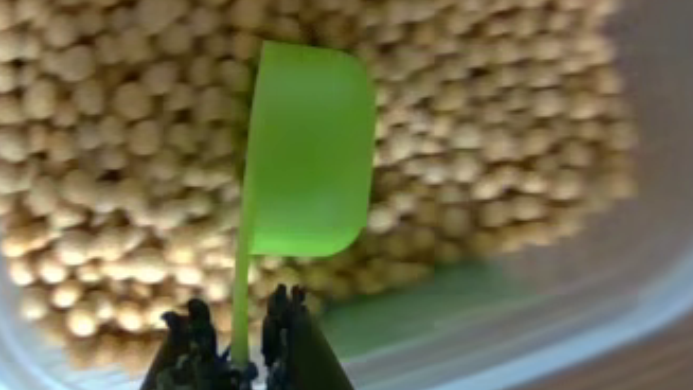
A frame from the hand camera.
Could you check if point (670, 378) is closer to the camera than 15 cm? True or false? False
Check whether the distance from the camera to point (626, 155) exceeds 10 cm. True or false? True
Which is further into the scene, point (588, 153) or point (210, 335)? point (588, 153)
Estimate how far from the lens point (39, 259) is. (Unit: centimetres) 12.8
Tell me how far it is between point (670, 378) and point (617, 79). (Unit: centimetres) 11.7
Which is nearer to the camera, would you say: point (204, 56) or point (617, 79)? point (204, 56)
